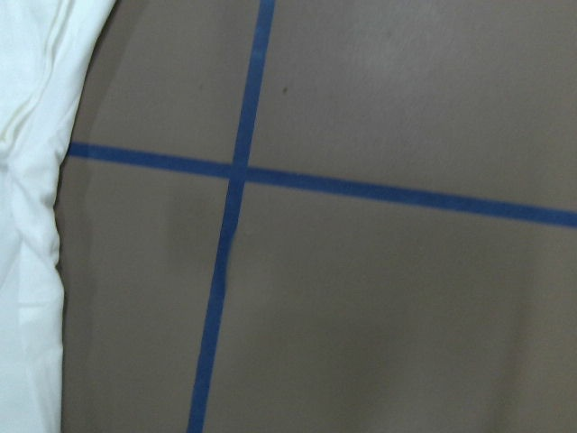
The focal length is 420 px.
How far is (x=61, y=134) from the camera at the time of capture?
272mm

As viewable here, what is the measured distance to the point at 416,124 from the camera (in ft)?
0.847

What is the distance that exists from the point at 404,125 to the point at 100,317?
23.0 centimetres

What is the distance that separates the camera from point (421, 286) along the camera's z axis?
255 mm

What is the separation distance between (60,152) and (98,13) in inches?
3.67

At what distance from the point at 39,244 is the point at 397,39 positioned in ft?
0.869

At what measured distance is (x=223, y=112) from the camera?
0.266 metres

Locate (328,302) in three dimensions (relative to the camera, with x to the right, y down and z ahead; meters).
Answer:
(0.024, 0.054, 0.258)

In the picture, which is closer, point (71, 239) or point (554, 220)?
point (554, 220)

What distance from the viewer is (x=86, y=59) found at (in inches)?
10.69

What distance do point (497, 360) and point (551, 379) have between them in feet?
0.108

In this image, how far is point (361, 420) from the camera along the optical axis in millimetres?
260

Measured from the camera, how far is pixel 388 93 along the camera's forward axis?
0.260m

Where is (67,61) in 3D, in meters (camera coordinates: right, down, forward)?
(-0.145, -0.100, 0.270)

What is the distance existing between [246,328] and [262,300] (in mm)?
21

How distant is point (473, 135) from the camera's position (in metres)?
0.256

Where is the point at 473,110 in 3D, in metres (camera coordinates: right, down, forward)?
(0.113, -0.064, 0.256)

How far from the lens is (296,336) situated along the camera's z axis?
0.261 metres

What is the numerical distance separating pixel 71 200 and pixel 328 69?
0.188 m
